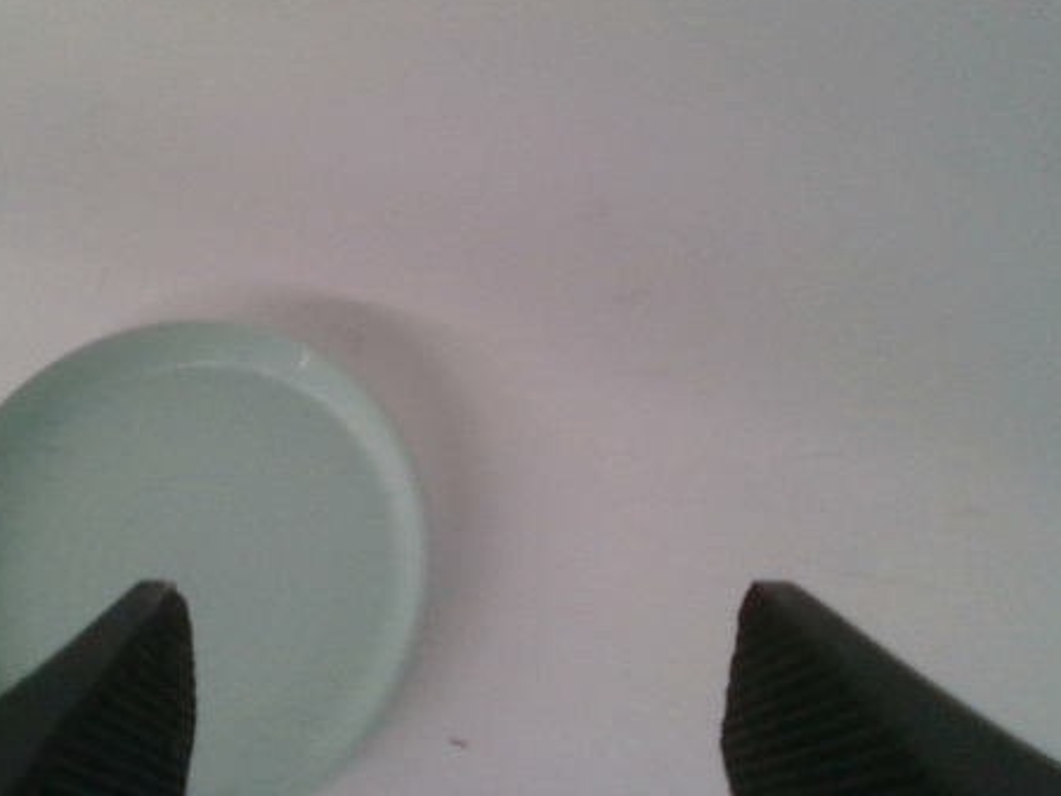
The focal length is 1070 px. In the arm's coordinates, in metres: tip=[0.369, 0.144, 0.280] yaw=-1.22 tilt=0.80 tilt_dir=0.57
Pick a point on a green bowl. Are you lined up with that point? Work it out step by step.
Green bowl: pixel (171, 563)
Where the gripper would land if lowered vertically: (600, 787)
Error right in the picture ≈ -0.156 m
Error up in the picture ≈ 0.078 m
Picture right, in the arm's axes = (cos(yaw), sin(yaw)) = (cos(-1.22), sin(-1.22)) = (0.344, -0.939)
Picture up, in the arm's axes = (-sin(yaw), cos(yaw)) = (0.939, 0.344)
Move = error right * picture right + error up * picture up = -0.156 * (0.344, -0.939) + 0.078 * (0.939, 0.344) = (0.020, 0.173) m
Goal = tip + move = (0.369, 0.144) + (0.020, 0.173) = (0.389, 0.317) m
Distance to move = sqrt(0.020^2 + 0.173^2) = 0.174 m
Lined up (within 0.02 m)? 0.174 >= 0.02, so no
